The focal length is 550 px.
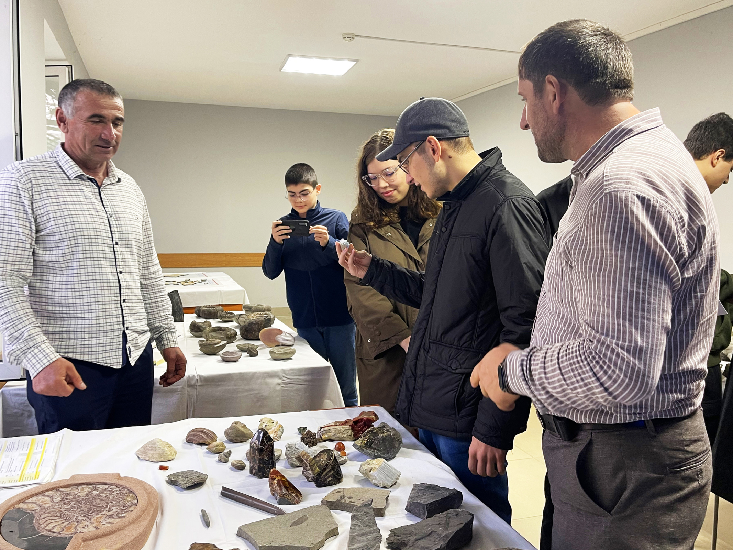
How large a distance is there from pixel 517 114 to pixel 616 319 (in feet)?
19.7

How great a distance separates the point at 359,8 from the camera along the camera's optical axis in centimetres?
413

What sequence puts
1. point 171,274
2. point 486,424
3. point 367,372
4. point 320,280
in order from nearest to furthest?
point 486,424, point 367,372, point 320,280, point 171,274

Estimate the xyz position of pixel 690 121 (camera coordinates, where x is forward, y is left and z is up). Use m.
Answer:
(4.22, -2.49, 1.18)

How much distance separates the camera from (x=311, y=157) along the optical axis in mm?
8556

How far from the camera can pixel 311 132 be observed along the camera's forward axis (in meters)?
8.50

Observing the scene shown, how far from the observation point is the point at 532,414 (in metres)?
4.55

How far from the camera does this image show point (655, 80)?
4.54m

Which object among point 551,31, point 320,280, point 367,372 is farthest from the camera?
point 320,280

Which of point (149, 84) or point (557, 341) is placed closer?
point (557, 341)

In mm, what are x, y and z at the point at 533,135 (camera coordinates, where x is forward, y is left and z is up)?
(1081, -330, 275)

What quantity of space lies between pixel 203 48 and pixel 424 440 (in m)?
4.73

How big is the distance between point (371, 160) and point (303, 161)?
652cm

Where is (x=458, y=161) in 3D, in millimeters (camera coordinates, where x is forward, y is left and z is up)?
(1530, -258, 316)

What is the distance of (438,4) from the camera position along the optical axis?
401cm

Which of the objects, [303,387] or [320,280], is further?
[320,280]

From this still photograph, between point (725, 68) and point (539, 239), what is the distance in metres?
3.61

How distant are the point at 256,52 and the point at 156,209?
3.39 meters

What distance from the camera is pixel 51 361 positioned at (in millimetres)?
1582

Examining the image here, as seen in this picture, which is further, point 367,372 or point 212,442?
point 367,372

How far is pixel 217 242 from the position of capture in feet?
26.6

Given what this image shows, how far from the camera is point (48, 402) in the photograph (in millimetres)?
1707

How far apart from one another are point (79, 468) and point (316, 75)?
5.58 metres
